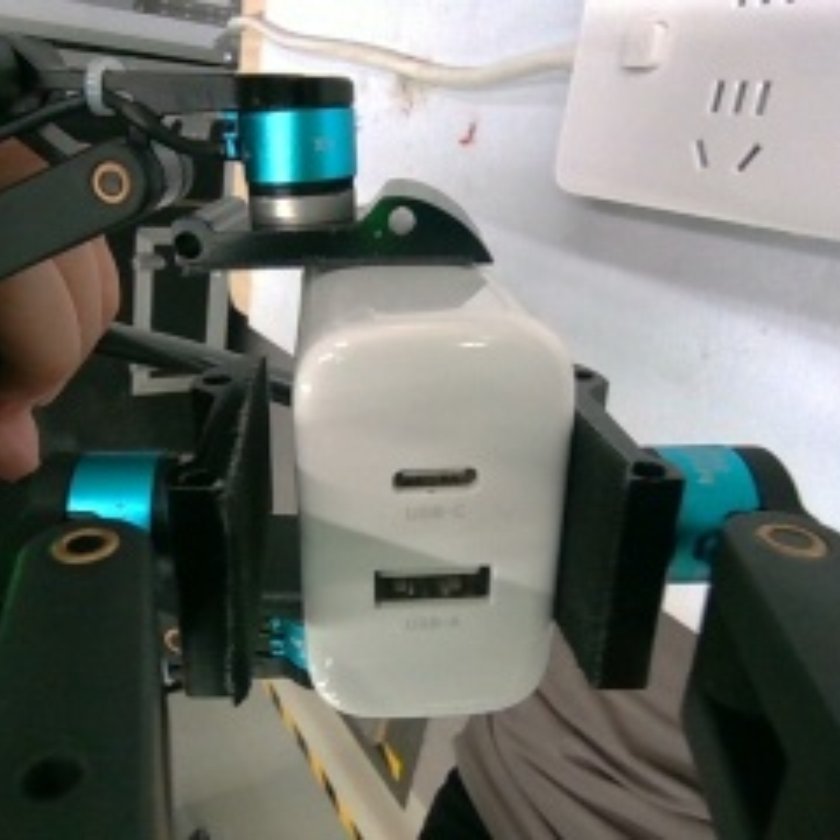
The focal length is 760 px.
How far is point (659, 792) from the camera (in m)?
0.429
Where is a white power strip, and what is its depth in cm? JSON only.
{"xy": [820, 117], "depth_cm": 17.7}
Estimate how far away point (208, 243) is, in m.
0.099
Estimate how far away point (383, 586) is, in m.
0.100
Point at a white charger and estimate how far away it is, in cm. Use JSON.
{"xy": [435, 386], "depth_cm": 9.2}
